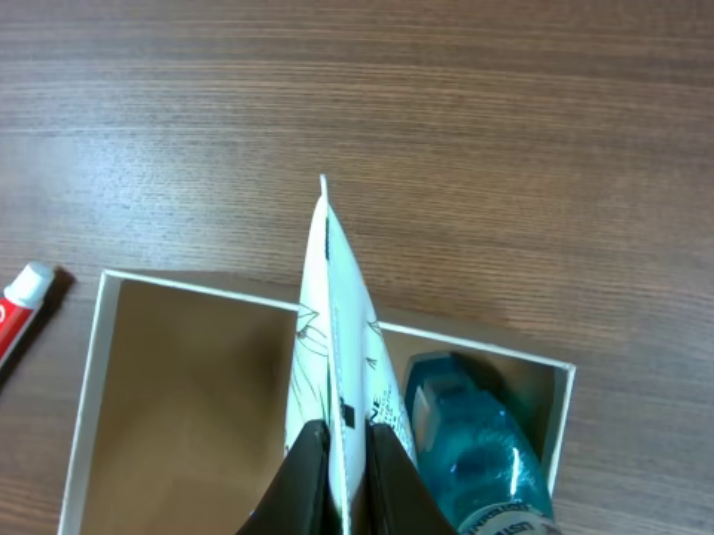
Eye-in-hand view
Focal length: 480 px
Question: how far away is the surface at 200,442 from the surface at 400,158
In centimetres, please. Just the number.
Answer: 20.9

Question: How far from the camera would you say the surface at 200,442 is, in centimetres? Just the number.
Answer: 29.3

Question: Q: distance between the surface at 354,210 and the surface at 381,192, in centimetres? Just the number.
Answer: 1.9

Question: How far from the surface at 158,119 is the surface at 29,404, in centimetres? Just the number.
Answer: 20.1

